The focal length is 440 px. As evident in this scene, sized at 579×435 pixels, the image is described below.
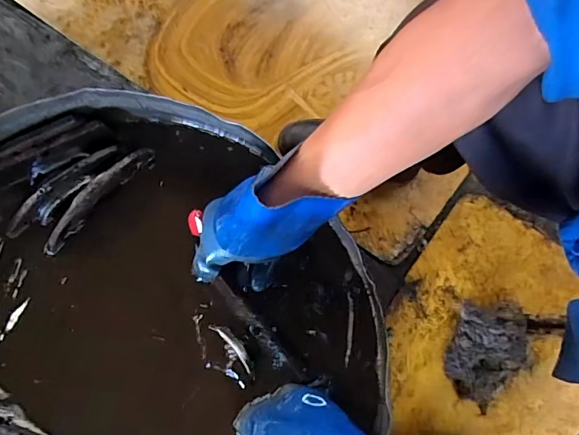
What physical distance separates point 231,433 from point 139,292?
0.184m

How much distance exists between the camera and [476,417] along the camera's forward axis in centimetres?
80.0

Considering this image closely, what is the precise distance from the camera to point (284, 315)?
0.491m

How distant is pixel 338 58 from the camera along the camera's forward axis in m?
0.977

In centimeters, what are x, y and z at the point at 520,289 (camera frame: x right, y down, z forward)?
(43.8, 13.7, 83.7)

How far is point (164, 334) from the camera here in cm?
49.6

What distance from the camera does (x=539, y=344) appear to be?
0.819m

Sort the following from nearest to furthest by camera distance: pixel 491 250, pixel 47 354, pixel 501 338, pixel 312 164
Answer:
pixel 312 164
pixel 47 354
pixel 501 338
pixel 491 250

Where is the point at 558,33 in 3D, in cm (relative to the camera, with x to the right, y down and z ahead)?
(14.9, -10.2, 24.4)

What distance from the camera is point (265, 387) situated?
478 mm

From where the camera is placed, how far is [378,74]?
1.074 ft

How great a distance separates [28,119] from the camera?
48.5cm

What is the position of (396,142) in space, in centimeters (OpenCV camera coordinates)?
(8.2, -5.8, 33.8)

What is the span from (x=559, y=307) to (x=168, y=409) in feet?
2.351

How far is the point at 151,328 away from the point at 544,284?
0.723m

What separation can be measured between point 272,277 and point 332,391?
0.137 m

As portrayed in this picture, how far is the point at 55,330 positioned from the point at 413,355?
607mm

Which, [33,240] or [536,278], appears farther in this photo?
[536,278]

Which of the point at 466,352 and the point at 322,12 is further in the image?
the point at 322,12

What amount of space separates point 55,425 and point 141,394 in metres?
0.093

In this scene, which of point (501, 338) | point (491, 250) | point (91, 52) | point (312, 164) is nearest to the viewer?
point (312, 164)

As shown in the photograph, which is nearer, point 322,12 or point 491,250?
point 491,250

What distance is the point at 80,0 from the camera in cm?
98.3
